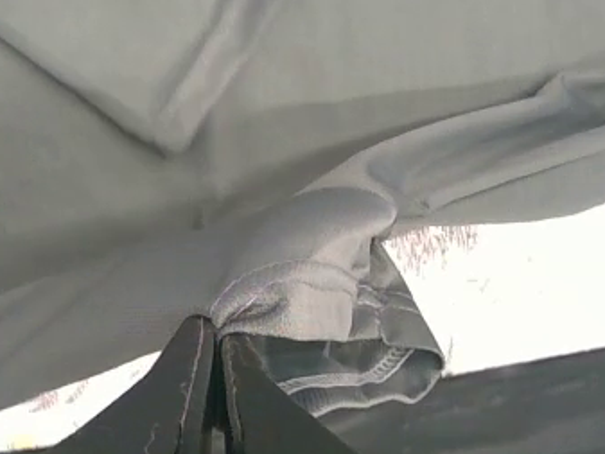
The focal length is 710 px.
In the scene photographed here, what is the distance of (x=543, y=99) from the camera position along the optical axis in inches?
13.23

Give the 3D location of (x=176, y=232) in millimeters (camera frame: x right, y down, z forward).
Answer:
(-53, 2, 294)

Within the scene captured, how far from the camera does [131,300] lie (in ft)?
0.810

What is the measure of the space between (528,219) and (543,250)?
0.029 meters

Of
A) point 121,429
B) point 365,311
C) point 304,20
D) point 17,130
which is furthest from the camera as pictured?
point 304,20

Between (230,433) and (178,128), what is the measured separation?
0.214 metres

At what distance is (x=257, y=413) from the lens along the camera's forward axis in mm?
93

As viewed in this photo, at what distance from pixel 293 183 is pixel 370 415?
128 mm

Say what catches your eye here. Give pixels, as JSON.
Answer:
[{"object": "sleeve hem", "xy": [291, 298]}]

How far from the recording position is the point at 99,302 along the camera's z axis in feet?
0.810

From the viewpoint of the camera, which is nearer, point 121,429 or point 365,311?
point 121,429

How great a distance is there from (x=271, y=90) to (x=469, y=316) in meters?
0.154

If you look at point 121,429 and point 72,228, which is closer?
point 121,429

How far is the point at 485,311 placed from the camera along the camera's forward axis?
36.5cm

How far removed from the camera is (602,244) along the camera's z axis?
38.1 cm

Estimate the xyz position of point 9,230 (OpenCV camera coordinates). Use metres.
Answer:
(-0.117, 0.001, 0.270)

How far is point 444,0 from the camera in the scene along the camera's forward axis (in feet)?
1.033

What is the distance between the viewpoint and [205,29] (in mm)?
280
